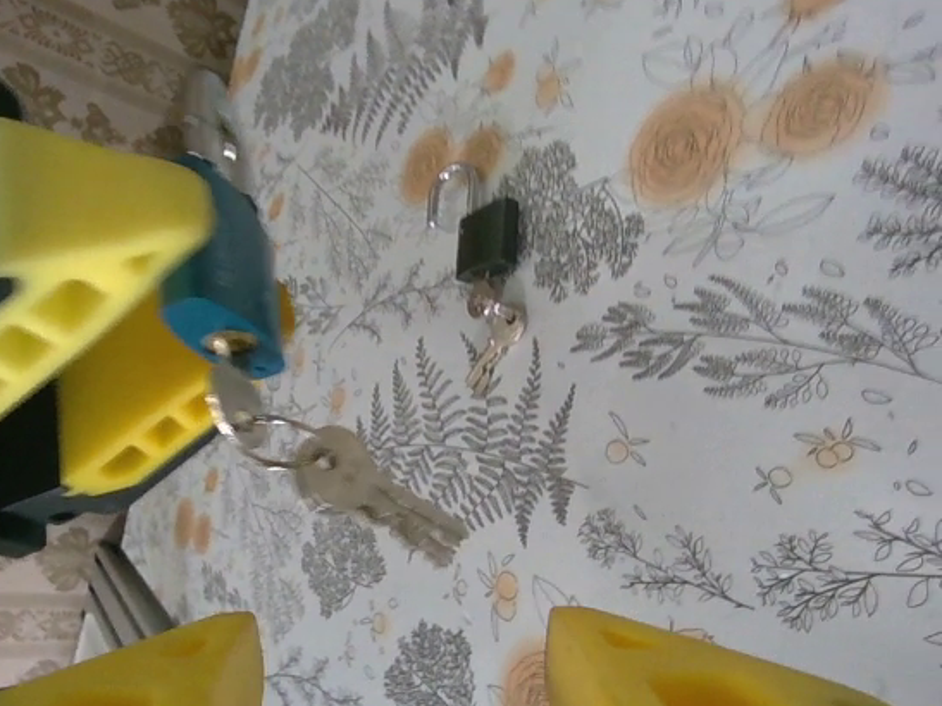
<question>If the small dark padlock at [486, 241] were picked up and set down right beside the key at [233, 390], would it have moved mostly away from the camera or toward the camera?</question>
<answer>Toward the camera</answer>
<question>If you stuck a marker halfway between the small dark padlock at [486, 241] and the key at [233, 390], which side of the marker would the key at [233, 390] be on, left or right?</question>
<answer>Left</answer>
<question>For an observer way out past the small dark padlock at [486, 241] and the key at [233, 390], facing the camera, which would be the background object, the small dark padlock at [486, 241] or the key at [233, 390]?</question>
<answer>The key</answer>
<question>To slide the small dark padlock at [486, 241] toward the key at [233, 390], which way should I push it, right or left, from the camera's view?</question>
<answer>Left</answer>
